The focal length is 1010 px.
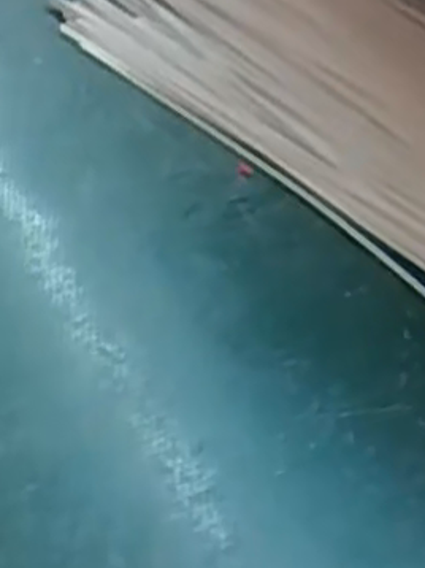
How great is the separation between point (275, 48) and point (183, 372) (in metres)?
0.110

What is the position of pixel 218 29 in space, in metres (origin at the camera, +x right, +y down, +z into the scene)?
(0.001, -0.072, 0.297)

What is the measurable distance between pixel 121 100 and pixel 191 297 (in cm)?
6.8

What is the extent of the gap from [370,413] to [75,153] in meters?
0.104

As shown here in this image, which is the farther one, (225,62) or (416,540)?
(225,62)

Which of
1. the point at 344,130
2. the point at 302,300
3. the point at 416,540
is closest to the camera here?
the point at 416,540

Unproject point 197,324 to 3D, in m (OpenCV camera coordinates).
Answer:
(-0.003, 0.009, 0.234)

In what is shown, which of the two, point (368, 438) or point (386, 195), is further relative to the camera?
point (386, 195)

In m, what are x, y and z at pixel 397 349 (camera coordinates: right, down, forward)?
(0.042, 0.015, 0.232)

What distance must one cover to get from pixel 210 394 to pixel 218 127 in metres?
0.082

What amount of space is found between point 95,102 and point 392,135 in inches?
3.13

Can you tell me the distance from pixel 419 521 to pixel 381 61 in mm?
139

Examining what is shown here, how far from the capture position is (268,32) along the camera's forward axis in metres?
0.295

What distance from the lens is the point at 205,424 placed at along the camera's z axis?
0.215m

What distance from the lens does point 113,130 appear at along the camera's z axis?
0.887 ft

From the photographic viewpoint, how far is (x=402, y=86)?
0.283 m

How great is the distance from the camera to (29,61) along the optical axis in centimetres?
29.2

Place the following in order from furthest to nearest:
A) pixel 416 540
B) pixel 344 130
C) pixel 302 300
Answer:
pixel 344 130
pixel 302 300
pixel 416 540

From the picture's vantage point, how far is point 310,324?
234 mm

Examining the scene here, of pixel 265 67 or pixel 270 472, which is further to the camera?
pixel 265 67

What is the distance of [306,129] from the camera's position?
0.889 ft

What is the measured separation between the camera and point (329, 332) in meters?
0.233

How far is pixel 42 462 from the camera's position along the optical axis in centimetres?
20.3
